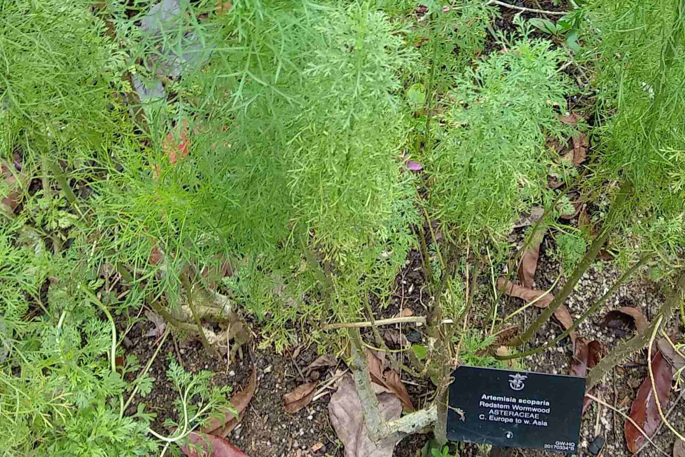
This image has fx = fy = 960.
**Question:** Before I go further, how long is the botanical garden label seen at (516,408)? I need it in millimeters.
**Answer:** roughly 100 mm

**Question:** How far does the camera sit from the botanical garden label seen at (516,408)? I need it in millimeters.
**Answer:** roughly 723 mm

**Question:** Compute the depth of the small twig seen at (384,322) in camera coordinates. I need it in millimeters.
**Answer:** roughly 681 mm

